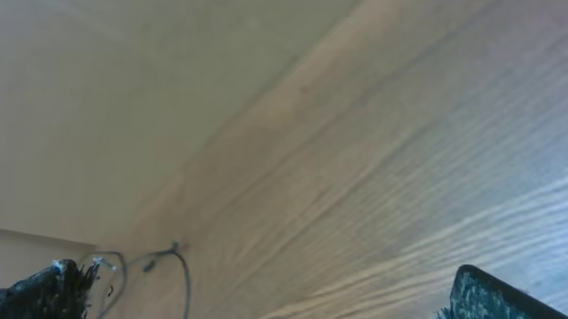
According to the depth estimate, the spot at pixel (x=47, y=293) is 76mm from the camera.
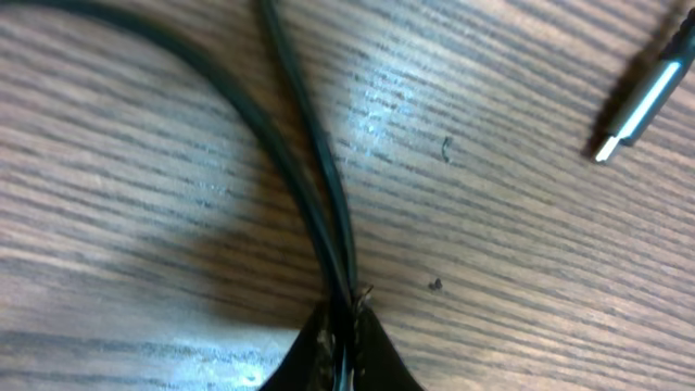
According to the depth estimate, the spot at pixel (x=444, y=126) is 93mm from the camera.
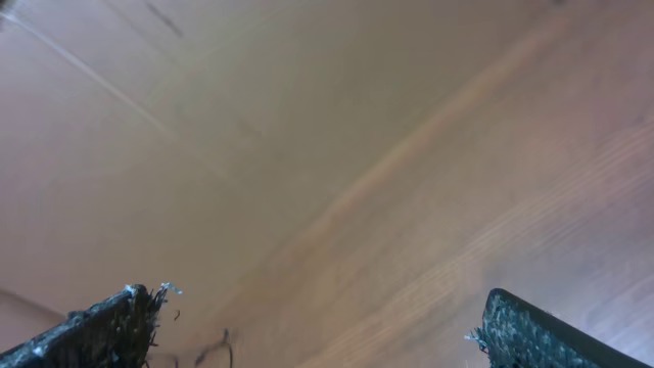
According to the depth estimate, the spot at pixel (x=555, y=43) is 636mm from the camera.
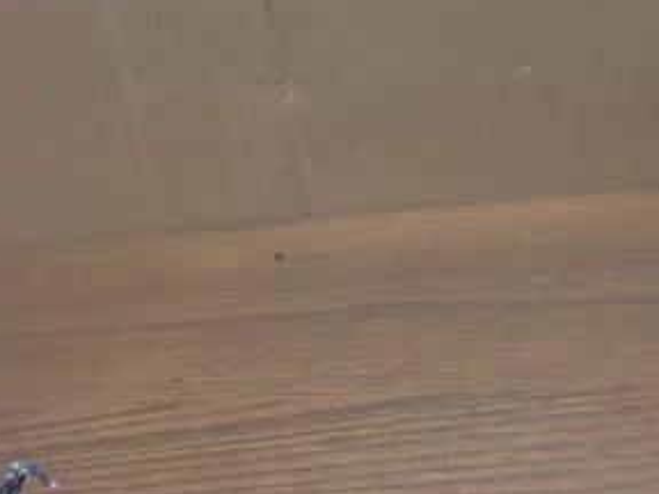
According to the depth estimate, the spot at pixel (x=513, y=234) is 555mm from the camera.
